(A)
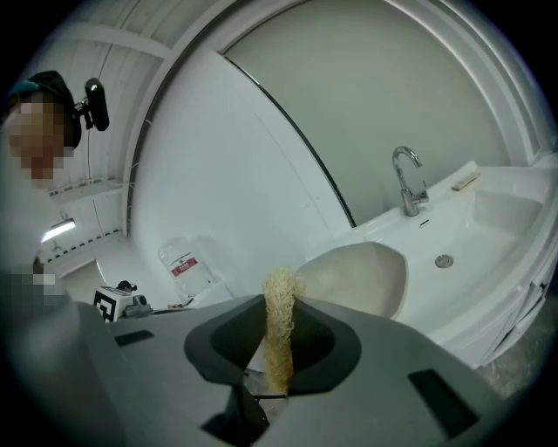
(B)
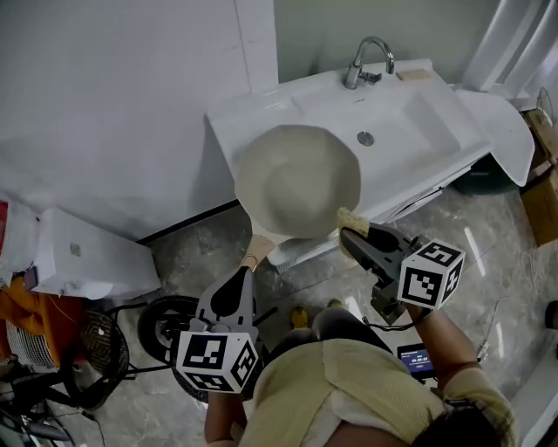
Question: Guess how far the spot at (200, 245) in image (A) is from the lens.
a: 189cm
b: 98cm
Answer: b: 98cm

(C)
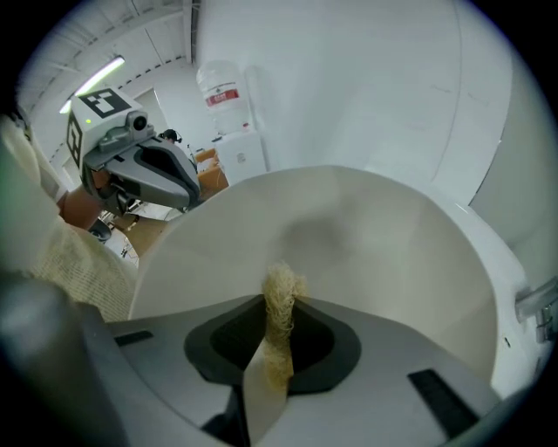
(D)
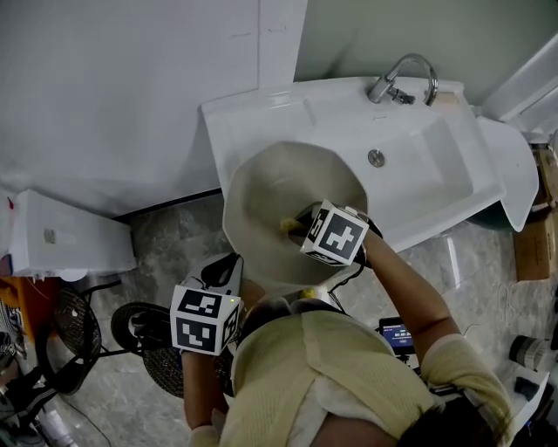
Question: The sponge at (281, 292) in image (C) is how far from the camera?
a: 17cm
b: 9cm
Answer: b: 9cm

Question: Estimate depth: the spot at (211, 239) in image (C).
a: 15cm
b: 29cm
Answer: a: 15cm

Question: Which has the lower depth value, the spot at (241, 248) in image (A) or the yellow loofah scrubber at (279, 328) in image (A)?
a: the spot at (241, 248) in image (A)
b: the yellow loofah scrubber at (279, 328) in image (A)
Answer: b: the yellow loofah scrubber at (279, 328) in image (A)

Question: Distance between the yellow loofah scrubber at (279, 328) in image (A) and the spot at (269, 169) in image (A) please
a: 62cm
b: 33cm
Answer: a: 62cm

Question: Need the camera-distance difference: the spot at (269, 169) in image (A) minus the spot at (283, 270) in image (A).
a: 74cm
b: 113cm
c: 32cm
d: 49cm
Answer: d: 49cm

